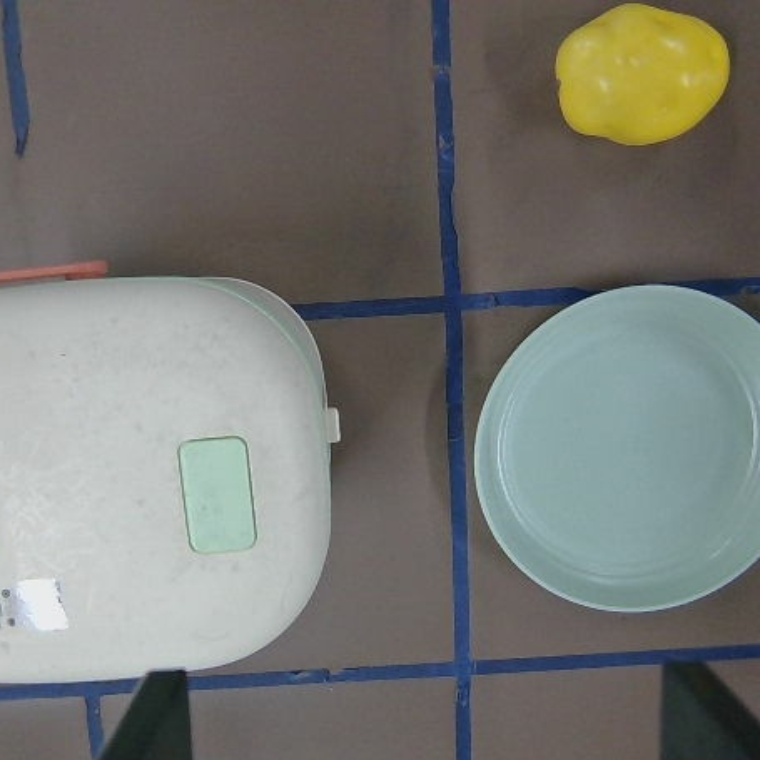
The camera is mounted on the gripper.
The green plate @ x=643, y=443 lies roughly 358 millimeters from the fingertips.
